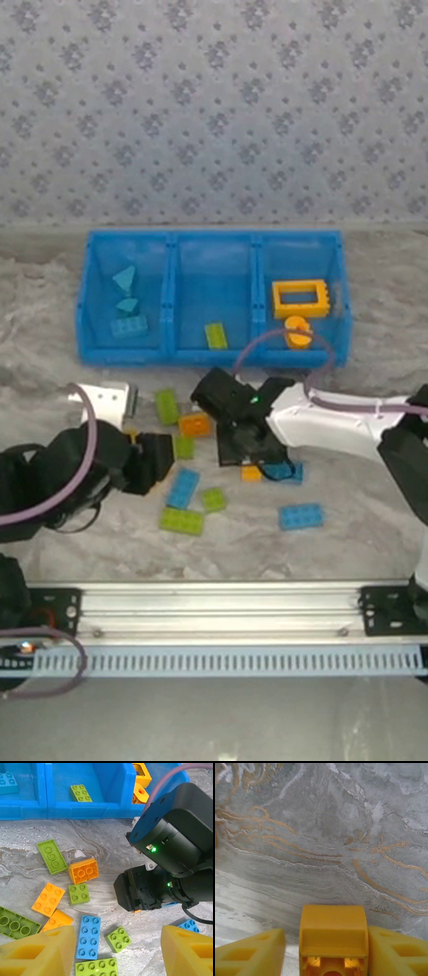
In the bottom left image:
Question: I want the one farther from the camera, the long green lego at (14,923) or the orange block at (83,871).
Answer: orange block

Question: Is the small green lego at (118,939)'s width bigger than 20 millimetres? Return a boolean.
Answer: true

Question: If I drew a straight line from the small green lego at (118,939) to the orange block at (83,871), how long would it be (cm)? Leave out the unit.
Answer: 12.9

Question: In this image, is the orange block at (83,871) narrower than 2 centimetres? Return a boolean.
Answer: false

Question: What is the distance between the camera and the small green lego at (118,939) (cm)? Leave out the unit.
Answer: 28.6

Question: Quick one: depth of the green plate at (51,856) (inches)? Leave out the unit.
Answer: 12.4

